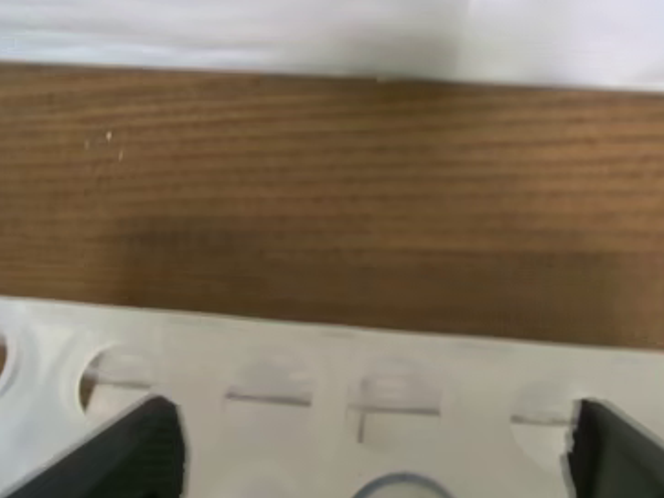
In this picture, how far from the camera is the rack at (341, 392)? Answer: 12.4 cm
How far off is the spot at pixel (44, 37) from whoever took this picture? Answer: 27.1 cm
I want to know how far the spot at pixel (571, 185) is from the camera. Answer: 23.9 cm
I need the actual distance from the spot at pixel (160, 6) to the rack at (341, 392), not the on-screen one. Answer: 18.8 cm
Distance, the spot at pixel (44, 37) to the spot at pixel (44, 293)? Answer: 11.6 cm
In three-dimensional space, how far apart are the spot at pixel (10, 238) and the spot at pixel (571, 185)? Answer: 22.7 cm
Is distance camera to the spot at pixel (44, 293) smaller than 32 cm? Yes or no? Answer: yes
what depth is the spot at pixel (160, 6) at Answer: 24.4 cm
